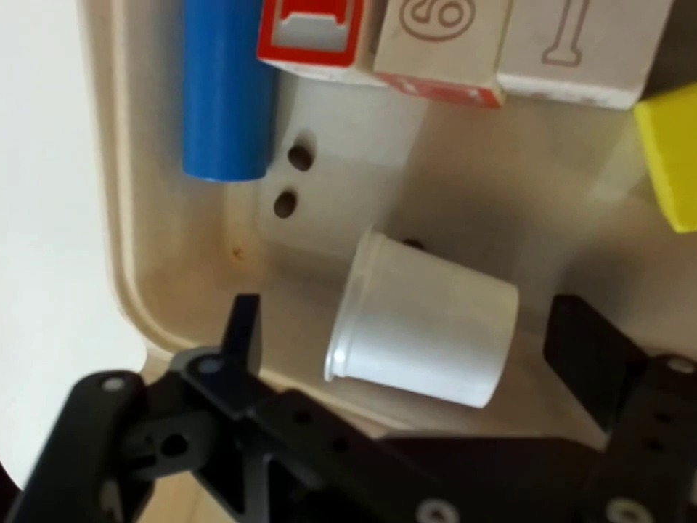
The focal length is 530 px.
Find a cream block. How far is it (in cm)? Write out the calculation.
Pixel: (443, 43)
Opposite edges: (378, 43), (498, 53)
Size in pixels = √((498 − 378)² + (53 − 43)²) = 120 px
Real size ≈ 2.9 cm
Distance from the camera = focal length × real size / size in pixels = 530 × 2.9 / 120 = 12.8 cm
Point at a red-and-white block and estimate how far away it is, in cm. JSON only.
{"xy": [311, 37], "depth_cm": 14.2}
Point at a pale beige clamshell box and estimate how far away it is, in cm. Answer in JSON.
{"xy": [119, 182], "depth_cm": 18.4}
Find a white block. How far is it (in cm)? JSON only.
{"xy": [584, 51], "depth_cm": 11.4}
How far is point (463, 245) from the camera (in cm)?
17.0
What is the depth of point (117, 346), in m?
0.275
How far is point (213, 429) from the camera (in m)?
0.110
